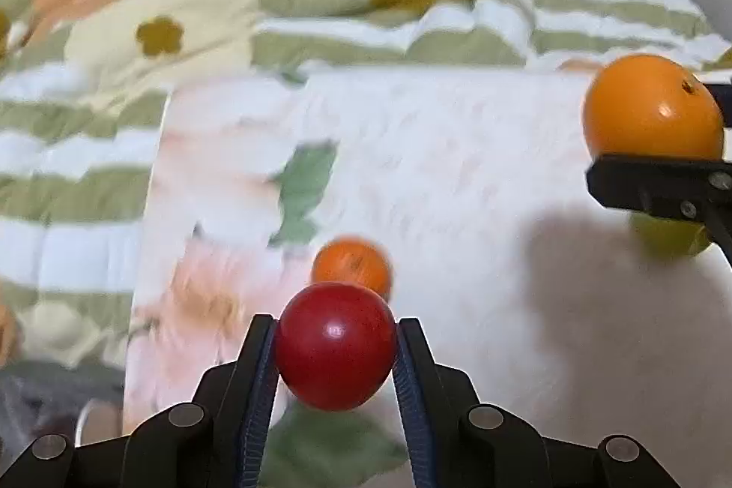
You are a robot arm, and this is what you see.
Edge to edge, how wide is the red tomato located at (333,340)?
roughly 2.9 cm
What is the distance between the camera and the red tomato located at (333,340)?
roughly 10.2 cm
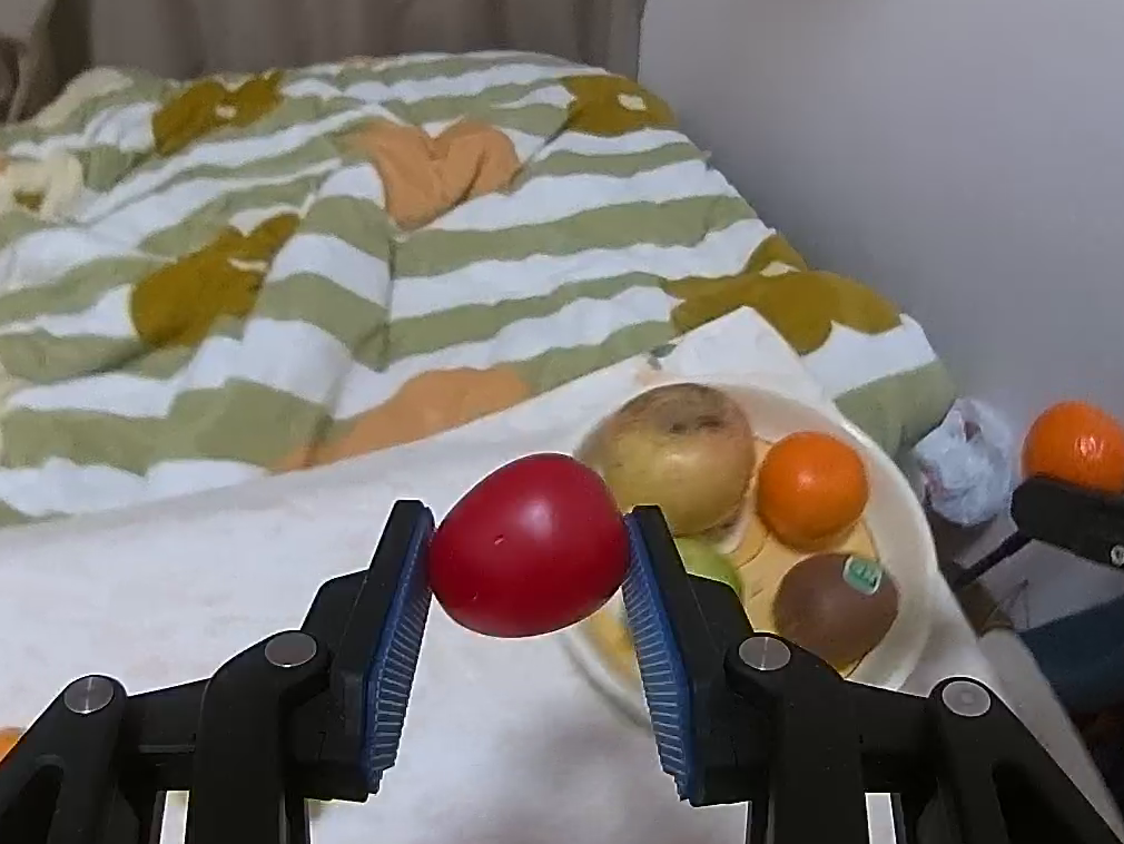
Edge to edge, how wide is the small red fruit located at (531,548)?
roughly 3.4 cm
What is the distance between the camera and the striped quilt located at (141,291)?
roughly 64.1 cm
